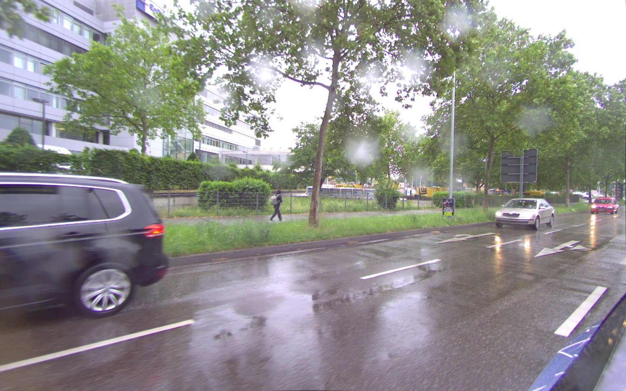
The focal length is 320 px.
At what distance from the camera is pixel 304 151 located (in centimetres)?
3109

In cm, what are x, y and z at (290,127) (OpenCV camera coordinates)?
(-193, -643, 3372)

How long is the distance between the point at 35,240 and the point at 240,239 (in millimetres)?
4804

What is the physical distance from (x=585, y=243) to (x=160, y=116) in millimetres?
26511

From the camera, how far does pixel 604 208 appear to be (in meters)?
31.5

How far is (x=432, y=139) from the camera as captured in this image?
2349cm

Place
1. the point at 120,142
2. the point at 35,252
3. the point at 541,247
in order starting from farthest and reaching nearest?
the point at 120,142
the point at 541,247
the point at 35,252

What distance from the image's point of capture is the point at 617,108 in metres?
32.7

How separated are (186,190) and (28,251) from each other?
1872cm

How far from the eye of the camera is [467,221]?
15.9 metres

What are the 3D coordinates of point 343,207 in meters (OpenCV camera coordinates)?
(2.60, 1.15, 24.53)

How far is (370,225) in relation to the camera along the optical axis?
12.1 m

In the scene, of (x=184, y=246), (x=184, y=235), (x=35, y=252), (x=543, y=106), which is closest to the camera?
(x=35, y=252)

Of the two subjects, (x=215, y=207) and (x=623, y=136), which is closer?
(x=215, y=207)

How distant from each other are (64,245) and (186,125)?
100 feet

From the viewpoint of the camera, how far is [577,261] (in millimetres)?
7535

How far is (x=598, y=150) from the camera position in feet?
128

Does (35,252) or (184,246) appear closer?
(35,252)

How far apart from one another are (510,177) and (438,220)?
53.6 feet

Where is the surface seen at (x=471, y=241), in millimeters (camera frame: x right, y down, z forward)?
(5157, 1537, 10282)

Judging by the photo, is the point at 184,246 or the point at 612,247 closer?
the point at 184,246

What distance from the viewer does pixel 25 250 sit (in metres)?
3.38

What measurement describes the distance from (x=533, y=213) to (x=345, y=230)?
983 cm
